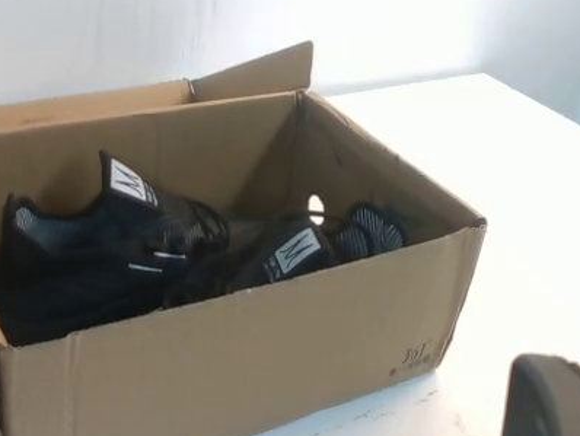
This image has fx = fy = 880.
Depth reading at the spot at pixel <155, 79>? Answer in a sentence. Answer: The spot at pixel <155, 79> appears at a camera distance of 86.9 cm.
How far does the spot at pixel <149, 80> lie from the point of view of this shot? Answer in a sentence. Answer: The camera sees the spot at pixel <149, 80> at a depth of 86.7 cm.
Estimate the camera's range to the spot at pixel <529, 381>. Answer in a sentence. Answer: The spot at pixel <529, 381> sits 10.7 cm from the camera.
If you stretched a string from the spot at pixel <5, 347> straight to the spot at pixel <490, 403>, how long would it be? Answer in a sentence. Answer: The segment joining the spot at pixel <5, 347> and the spot at pixel <490, 403> has a length of 35.6 cm.
